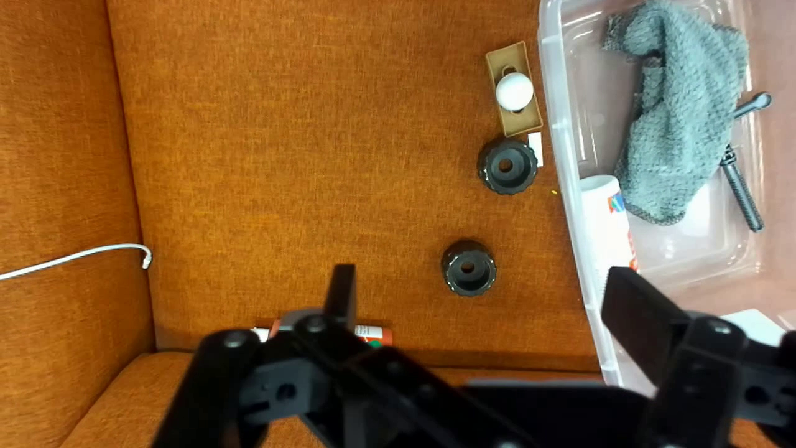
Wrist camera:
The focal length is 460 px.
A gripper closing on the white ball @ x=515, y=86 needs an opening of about 4 cm.
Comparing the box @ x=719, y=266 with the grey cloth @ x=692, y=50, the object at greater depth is the box.
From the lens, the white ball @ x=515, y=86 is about 45 cm away.
